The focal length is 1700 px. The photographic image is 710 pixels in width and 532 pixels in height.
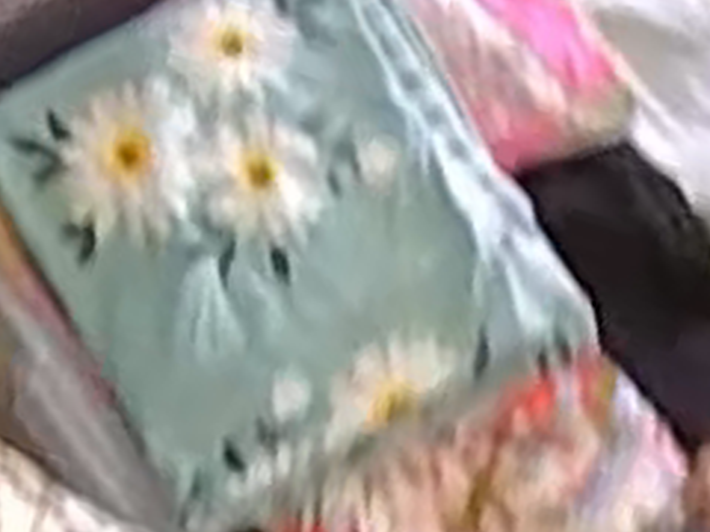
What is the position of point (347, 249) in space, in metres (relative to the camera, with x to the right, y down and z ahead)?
(-0.003, -0.007, 0.731)

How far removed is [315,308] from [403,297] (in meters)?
0.038

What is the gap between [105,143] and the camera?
0.738m

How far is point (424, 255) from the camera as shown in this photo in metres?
0.729

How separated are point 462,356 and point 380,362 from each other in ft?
0.111

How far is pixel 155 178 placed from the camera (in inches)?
28.82

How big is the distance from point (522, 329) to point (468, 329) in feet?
0.083

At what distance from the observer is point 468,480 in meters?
0.725

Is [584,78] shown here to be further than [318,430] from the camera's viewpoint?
Yes

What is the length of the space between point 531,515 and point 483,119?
0.593ft

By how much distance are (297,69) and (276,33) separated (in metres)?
0.020

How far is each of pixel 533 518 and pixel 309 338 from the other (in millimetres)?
118

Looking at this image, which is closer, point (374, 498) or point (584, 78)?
point (374, 498)

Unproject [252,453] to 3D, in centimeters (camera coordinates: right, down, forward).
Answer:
(-4.2, 7.7, 69.9)

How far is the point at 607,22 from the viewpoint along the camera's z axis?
84.5 cm

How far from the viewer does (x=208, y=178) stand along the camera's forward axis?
72.9 centimetres

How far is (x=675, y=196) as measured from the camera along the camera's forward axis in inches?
31.85

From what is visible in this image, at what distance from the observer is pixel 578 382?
2.404ft

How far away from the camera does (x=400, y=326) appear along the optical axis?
72.0 cm

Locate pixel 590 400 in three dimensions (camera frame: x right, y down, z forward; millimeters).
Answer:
(98, 56, 733)
